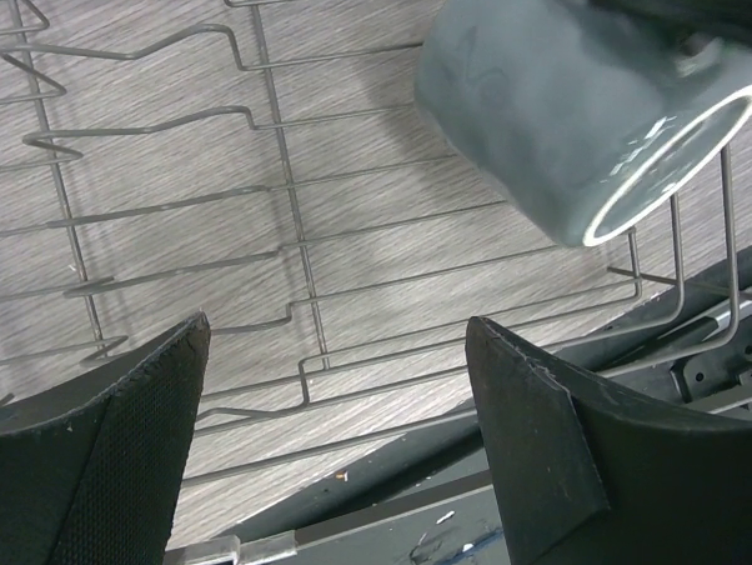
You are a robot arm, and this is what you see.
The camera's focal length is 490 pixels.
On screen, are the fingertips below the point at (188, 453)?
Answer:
no
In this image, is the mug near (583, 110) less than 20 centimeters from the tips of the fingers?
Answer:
yes
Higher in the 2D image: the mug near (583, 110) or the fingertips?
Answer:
the mug near (583, 110)
